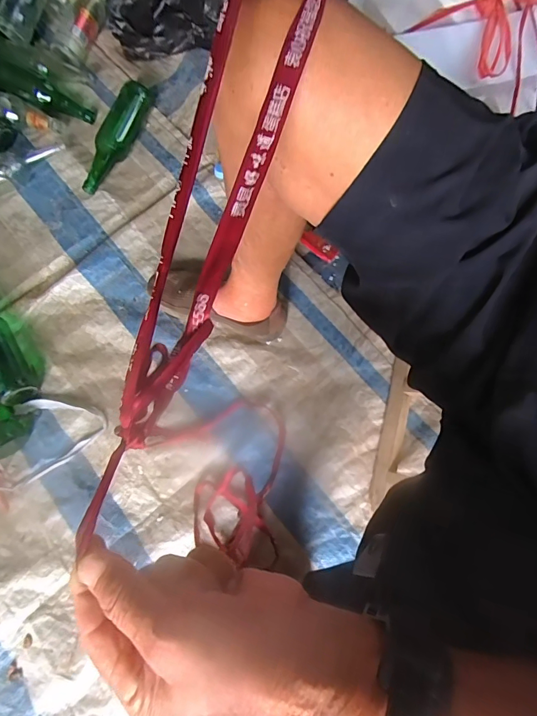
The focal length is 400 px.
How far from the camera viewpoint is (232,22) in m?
0.249

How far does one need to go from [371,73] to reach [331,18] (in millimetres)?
46

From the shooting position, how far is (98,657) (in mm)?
213

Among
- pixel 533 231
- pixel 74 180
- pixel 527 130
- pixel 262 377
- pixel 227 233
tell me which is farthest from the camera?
pixel 74 180

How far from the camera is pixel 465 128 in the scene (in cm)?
31.0

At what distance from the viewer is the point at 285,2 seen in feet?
0.925

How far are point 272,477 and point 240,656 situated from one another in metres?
0.526

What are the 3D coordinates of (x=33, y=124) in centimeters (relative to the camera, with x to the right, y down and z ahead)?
(-51.7, -51.3, 88.4)

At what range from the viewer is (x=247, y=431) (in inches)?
28.98

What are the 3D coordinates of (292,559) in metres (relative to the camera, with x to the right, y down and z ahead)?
(0.039, 0.334, 0.665)

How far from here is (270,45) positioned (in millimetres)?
287

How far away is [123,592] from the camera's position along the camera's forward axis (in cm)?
20.5

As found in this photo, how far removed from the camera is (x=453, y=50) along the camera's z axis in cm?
54.5

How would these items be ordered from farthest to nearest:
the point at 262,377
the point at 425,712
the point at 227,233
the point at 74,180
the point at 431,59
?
1. the point at 74,180
2. the point at 262,377
3. the point at 431,59
4. the point at 227,233
5. the point at 425,712

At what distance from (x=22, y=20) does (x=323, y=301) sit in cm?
91.5

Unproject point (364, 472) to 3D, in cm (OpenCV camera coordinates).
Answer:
(17.0, 20.1, 70.6)

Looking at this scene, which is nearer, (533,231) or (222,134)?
(533,231)

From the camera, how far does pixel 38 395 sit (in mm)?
752

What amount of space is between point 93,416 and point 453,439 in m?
0.617

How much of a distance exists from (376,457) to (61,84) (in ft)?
3.514

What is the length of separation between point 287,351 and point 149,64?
2.544 ft

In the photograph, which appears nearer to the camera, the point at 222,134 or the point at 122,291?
the point at 222,134

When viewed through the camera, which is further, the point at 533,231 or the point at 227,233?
the point at 533,231
